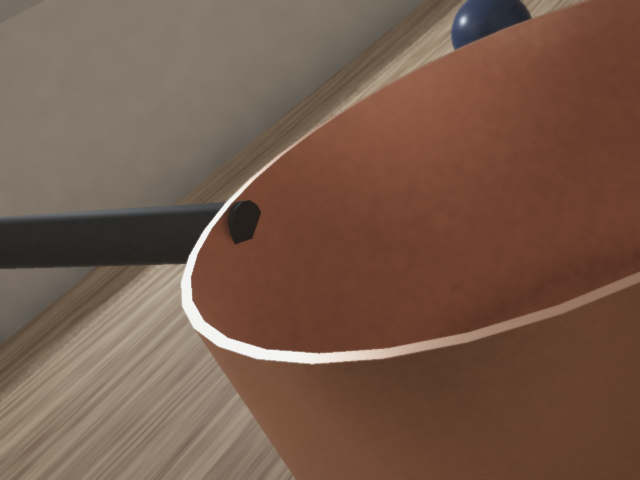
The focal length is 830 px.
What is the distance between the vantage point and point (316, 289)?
0.32m

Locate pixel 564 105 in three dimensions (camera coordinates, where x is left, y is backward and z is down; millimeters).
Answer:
(-95, -323, -52)

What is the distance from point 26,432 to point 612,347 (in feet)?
1.36

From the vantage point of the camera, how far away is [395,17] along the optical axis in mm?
1020

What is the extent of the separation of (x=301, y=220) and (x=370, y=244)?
0.04 metres

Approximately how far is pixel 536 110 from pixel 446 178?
0.04m

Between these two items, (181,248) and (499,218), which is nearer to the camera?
(181,248)

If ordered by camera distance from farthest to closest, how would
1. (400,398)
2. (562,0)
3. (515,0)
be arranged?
(562,0), (515,0), (400,398)

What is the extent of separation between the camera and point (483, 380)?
0.15m

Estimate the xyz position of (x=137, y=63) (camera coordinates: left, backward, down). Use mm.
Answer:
(167, -760, -162)

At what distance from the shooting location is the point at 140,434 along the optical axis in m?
0.42

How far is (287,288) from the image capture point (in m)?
0.30

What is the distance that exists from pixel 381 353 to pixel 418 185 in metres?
0.18

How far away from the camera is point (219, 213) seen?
0.28 meters

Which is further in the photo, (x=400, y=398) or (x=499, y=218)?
(x=499, y=218)

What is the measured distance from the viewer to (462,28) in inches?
24.63

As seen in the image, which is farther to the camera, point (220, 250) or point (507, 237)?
point (507, 237)

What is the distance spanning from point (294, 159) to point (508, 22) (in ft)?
1.18

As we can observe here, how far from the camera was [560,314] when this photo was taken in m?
0.14

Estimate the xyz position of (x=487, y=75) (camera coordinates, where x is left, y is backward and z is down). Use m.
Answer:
(-0.066, -0.325, -0.064)

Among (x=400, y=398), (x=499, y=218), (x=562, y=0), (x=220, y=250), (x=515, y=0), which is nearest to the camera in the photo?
(x=400, y=398)

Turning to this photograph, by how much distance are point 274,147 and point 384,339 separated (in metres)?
0.45

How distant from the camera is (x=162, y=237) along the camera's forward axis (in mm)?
295
